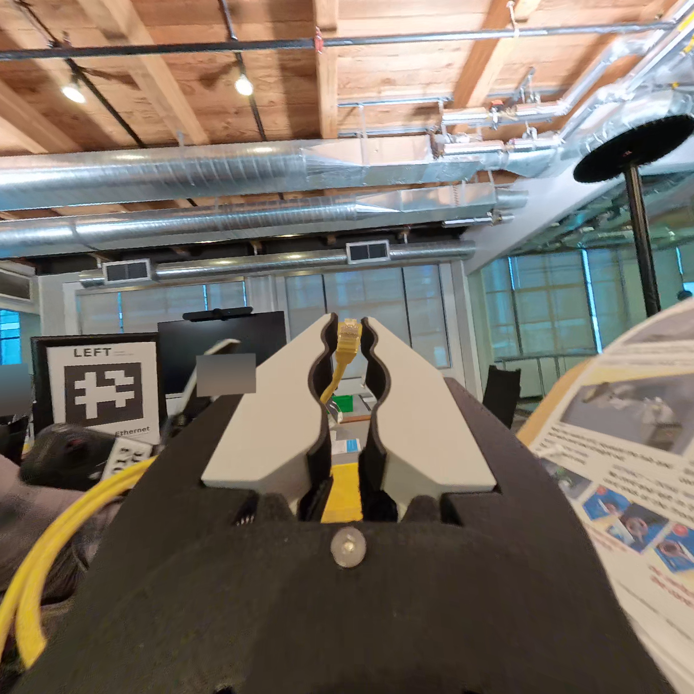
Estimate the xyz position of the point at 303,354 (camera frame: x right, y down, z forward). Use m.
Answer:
(-0.015, 0.003, 0.103)

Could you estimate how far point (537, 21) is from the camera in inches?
85.96

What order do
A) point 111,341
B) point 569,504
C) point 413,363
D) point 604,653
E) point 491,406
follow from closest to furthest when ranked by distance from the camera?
point 604,653
point 569,504
point 413,363
point 111,341
point 491,406

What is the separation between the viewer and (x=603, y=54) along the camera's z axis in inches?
82.48

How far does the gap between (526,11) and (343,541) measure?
302.8 cm

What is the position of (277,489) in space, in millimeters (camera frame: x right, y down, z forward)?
(-15, 32, 65)

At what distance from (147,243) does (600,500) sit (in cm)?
436.8

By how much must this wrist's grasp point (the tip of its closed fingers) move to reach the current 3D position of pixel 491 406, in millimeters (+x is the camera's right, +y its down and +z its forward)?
(640, 280, 1137)

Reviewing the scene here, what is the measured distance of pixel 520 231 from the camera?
3.799 m

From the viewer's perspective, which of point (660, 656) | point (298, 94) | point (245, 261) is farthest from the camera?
point (245, 261)

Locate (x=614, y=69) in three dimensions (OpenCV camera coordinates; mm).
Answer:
(2185, -2262, 2377)

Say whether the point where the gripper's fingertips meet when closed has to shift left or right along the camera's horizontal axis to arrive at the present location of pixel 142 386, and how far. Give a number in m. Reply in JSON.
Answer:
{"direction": "left", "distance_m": 0.556}

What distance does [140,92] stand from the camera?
242.2cm

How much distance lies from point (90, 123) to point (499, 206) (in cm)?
434.8

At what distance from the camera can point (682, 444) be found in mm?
218

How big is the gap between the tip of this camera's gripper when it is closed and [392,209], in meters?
3.652

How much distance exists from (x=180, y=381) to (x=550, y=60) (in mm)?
5010

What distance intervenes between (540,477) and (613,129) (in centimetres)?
346.5

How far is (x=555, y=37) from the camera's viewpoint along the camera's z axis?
2.309 metres

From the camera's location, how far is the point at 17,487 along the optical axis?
322 mm

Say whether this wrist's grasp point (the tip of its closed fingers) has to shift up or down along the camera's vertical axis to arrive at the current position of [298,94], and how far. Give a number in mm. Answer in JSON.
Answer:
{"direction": "up", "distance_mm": 2220}

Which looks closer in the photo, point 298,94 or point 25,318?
point 298,94

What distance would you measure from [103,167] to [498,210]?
4434 mm

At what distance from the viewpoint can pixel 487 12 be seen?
6.858 ft

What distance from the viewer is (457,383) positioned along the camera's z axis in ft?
0.301

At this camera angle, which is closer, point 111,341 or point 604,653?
point 604,653
